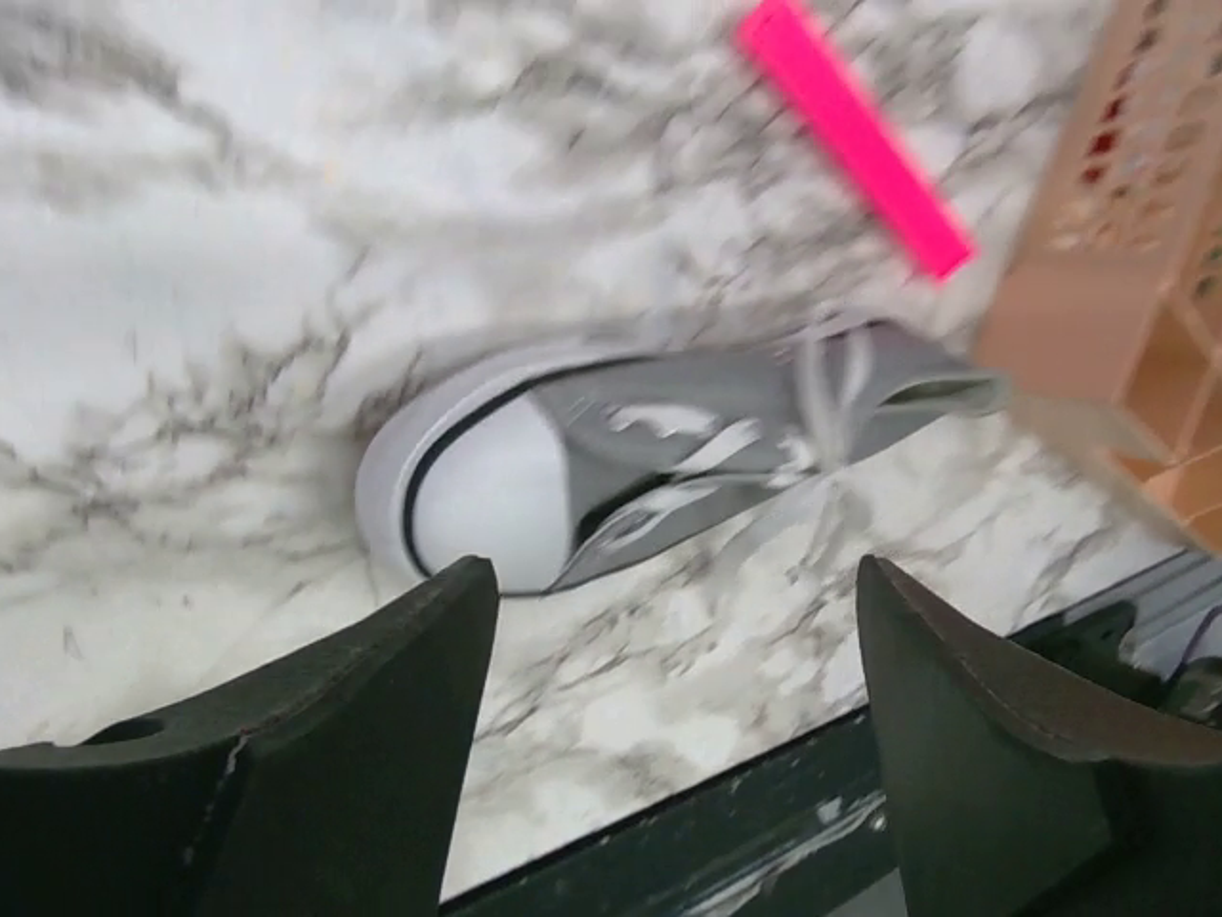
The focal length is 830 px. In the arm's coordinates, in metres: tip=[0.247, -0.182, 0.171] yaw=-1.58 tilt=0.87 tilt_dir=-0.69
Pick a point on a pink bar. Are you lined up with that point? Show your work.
Pink bar: pixel (781, 42)
Spot straight below the gripper: (441, 453)
Error right in the picture ≈ 0.150 m
Error up in the picture ≈ 0.137 m
Picture right, in the arm's axes = (cos(yaw), sin(yaw)) = (cos(-1.58), sin(-1.58)) = (-0.009, -1.000)
Picture up, in the arm's axes = (-sin(yaw), cos(yaw)) = (1.000, -0.009)
Move = error right × picture right + error up × picture up = 0.150 × (-0.009, -1.000) + 0.137 × (1.000, -0.009) = (0.136, -0.151) m
Target = tip + move = (0.247, -0.182) + (0.136, -0.151) = (0.383, -0.333) m
Distance to move = √(0.136² + (-0.151)²) = 0.203 m
Lined up (within 0.02 m)? 0.203 ≥ 0.02, so no
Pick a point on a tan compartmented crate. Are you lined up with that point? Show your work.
Tan compartmented crate: pixel (1198, 323)
Spot straight below the gripper: (441, 453)
Error right in the picture ≈ 0.360 m
Error up in the picture ≈ 0.027 m
Picture right, in the arm's axes = (cos(yaw), sin(yaw)) = (cos(-1.58), sin(-1.58)) = (-0.009, -1.000)
Picture up, in the arm's axes = (-sin(yaw), cos(yaw)) = (1.000, -0.009)
Move = error right × picture right + error up × picture up = 0.360 × (-0.009, -1.000) + 0.027 × (1.000, -0.009) = (0.024, -0.360) m
Target = tip + move = (0.247, -0.182) + (0.024, -0.360) = (0.271, -0.542) m
Distance to move = √(0.024² + (-0.360)²) = 0.361 m
Lined up (within 0.02 m)? 0.361 ≥ 0.02, so no
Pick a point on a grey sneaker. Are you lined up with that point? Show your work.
Grey sneaker: pixel (585, 449)
Spot straight below the gripper: (441, 453)
Error right in the picture ≈ 0.045 m
Error up in the picture ≈ -0.004 m
Picture right, in the arm's axes = (cos(yaw), sin(yaw)) = (cos(-1.58), sin(-1.58)) = (-0.009, -1.000)
Picture up, in the arm's axes = (-sin(yaw), cos(yaw)) = (1.000, -0.009)
Move = error right × picture right + error up × picture up = 0.045 × (-0.009, -1.000) + (-0.004) × (1.000, -0.009) = (-0.004, -0.045) m
Target = tip + move = (0.247, -0.182) + (-0.004, -0.045) = (0.243, -0.227) m
Distance to move = √((-0.004)² + (-0.045)²) = 0.045 m
Lined up (within 0.02 m)? 0.045 ≥ 0.02, so no
